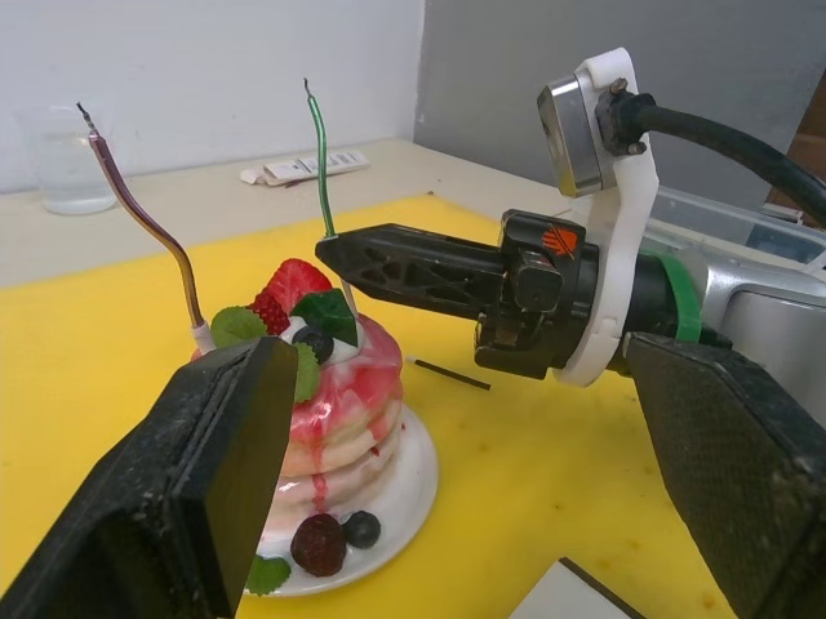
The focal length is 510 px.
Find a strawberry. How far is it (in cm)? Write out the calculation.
Location: (265, 306)
Edge pixels: (256, 296), (283, 331)
Size in the image = √((283 - 256)² + (331 - 296)²) = 44 px
Actual size ≈ 1.6 cm
Distance from the camera = focal length × actual size / size in the image = 510 × 1.6 / 44 = 18.5 cm
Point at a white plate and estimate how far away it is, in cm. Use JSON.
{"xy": [403, 506], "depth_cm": 20.5}
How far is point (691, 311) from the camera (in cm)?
16.7
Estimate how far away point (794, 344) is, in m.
0.17
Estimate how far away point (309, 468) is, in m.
0.18
